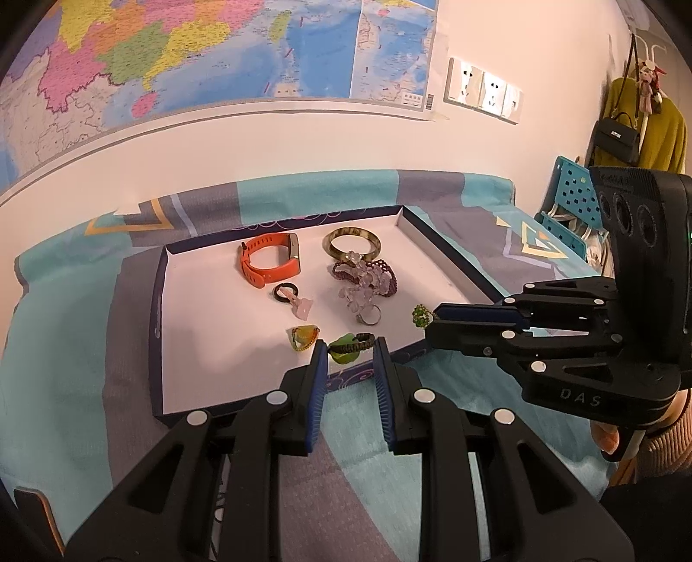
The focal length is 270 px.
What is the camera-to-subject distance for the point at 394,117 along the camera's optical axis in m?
0.357

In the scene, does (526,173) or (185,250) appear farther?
(526,173)

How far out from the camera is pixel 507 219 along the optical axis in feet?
1.431

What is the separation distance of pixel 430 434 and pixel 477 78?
1.782 ft

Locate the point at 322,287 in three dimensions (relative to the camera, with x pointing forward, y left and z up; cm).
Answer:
(25.1, 2.4, -0.8)

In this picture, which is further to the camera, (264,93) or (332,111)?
(332,111)

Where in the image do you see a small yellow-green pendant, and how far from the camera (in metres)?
(302, 337), 0.197 metres

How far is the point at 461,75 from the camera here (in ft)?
1.088

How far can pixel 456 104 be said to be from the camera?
374 mm

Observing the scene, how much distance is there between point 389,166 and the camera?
41.0 centimetres

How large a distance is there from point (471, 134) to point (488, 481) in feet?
1.806

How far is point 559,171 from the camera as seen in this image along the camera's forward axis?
628 mm

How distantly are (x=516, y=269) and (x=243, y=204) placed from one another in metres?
0.380

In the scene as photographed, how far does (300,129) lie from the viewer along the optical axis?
12.46 inches

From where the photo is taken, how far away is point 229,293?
0.230 meters

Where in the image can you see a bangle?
(351,242)

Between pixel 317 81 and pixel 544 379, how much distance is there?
379 mm

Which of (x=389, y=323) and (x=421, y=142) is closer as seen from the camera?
(x=389, y=323)

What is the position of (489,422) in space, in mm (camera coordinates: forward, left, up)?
(65, -43, -44)

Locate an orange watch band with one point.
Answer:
[270,263]

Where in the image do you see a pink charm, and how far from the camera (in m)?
(292, 298), 0.228 m
